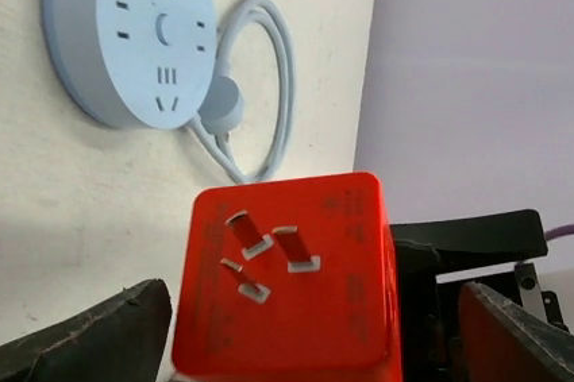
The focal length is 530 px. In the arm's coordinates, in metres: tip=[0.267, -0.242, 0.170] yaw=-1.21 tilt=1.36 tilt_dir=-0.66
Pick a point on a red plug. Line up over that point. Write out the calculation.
Red plug: at (289, 311)
Where the gripper would land: (312, 294)
Gap right in the picture: about -0.008 m
Gap up in the picture: about -0.001 m
Picture right, in the arm's axes = (cos(yaw), sin(yaw)) = (cos(-1.21), sin(-1.21)) = (0.353, -0.936)
Picture up, in the arm's axes = (-sin(yaw), cos(yaw)) = (0.936, 0.353)
Move = gap right * picture right + gap up * picture up = -0.008 * (0.353, -0.936) + (-0.001) * (0.936, 0.353) = (-0.004, 0.007) m
Goal = tip + move = (0.267, -0.242) + (-0.004, 0.007) = (0.263, -0.235) m
Length of the move = sqrt((-0.004)^2 + 0.007^2) = 0.008 m
Lined up already (within 0.02 m)? 0.008 < 0.02, so yes
